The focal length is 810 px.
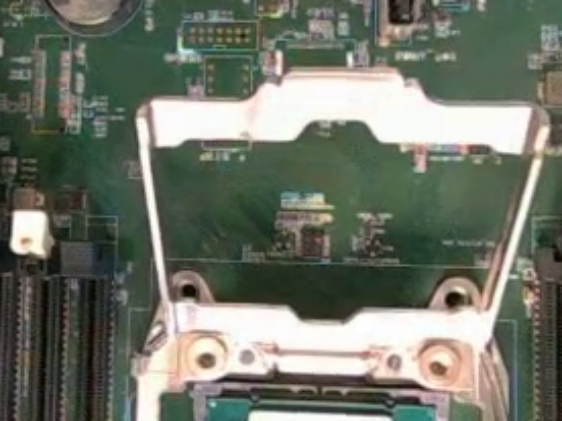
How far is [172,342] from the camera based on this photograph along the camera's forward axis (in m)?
0.169

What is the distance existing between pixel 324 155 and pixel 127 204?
1.70 inches

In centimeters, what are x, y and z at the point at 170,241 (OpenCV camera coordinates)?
(-2.4, 0.6, 17.2)

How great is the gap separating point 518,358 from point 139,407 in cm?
7.8

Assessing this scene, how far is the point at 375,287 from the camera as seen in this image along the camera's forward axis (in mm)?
172

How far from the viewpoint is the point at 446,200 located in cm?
17.2

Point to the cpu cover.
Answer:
[339,116]

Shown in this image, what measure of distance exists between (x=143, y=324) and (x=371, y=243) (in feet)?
0.166

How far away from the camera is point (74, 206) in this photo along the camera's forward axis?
17.1 centimetres

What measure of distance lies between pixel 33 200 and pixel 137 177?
0.023 metres

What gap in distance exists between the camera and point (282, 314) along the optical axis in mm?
164

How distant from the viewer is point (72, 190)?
6.77 inches

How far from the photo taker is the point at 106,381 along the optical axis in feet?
0.556

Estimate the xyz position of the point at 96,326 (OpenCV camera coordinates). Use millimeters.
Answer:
(-39, 24, 169)

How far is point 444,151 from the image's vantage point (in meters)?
0.172
